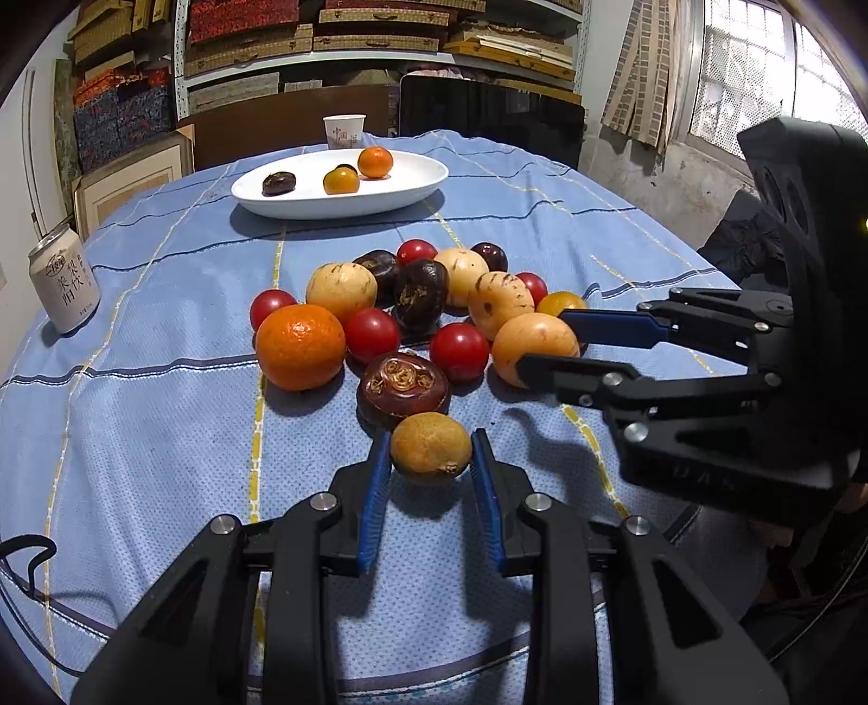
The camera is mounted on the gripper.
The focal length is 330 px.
Operator: Which would a lidar pulse from the camera bounce back from later: the paper cup or the small yellow-brown fruit at column 429, row 446?
A: the small yellow-brown fruit
B: the paper cup
Robot: B
Operator: Ranking the objects by how close they appear to the image's bottom edge, closest first, does the small yellow-brown fruit at column 429, row 446 rank above the paper cup?
A: yes
B: no
Robot: A
Operator: If your eyes travel down the frame, which of the paper cup or the small yellow-brown fruit at column 429, row 446 is the final one they meet?
A: the paper cup
B: the small yellow-brown fruit
Robot: B
